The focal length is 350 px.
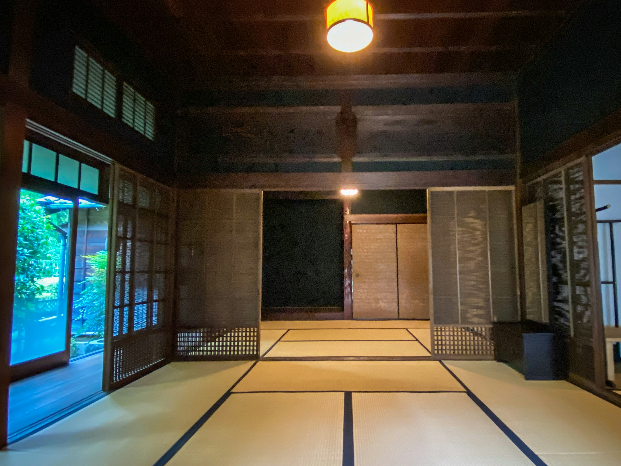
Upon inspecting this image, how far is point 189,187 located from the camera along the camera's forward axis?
14.1ft

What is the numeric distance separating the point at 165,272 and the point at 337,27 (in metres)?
3.12

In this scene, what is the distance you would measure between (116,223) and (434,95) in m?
3.61

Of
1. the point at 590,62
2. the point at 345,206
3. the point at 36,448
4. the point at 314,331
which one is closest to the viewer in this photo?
the point at 36,448

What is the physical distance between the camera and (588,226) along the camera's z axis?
107 inches

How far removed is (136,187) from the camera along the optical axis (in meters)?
3.50

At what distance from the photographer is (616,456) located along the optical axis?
1.67 m

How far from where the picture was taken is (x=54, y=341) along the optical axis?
13.5 feet

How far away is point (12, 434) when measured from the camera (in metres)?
2.34

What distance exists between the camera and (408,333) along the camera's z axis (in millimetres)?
5524

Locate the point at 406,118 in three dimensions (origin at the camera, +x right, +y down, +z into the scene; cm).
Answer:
(116, -135, 408)

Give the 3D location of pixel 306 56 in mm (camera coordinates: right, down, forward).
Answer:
(-18, -1875, 3785)

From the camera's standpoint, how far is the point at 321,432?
7.05 ft

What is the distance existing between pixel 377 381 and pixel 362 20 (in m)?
2.83

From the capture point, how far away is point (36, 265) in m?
4.20

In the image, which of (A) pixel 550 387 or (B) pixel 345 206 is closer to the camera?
(A) pixel 550 387

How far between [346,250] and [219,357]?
3935mm

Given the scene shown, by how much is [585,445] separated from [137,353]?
3634 millimetres

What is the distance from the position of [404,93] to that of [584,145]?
2038mm

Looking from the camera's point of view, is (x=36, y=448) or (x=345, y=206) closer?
(x=36, y=448)

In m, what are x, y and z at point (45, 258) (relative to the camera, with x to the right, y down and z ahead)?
(-3.02, 0.30, 4.35)

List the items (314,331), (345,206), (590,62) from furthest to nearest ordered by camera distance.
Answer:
(345,206), (314,331), (590,62)

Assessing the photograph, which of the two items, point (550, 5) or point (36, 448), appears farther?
point (550, 5)
